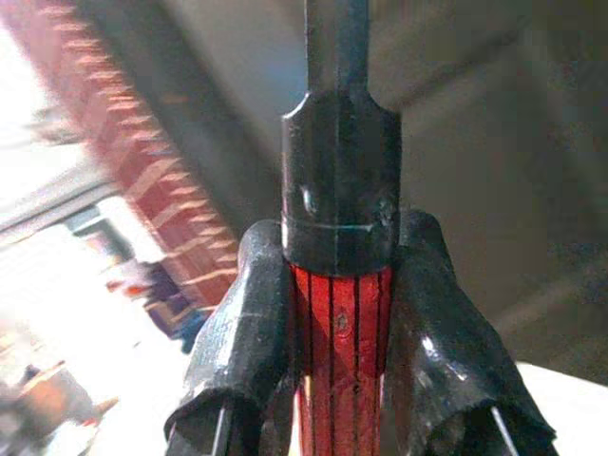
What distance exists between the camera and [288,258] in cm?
7.4

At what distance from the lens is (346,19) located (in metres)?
0.06

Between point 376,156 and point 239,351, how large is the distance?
0.04 metres

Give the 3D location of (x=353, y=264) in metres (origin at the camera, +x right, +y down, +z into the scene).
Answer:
(0.009, 0.007, 0.068)

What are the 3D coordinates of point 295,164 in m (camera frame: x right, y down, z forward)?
(-0.002, -0.011, 0.067)

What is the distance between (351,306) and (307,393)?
0.092 ft

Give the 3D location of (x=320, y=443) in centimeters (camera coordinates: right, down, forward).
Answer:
(0.4, 5.1, 9.0)

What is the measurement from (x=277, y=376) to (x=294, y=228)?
2.5cm

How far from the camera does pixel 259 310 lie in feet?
0.21

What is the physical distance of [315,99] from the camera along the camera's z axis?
6.3 centimetres

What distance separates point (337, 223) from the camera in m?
0.07

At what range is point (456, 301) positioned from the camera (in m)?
0.06

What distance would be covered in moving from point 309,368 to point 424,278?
32 mm

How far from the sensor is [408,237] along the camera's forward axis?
7.9cm

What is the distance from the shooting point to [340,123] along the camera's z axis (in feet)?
0.20

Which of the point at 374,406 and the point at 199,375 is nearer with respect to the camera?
the point at 199,375

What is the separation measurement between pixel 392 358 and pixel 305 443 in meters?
0.04

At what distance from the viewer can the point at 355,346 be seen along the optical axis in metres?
0.07

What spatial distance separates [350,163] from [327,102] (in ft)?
0.04
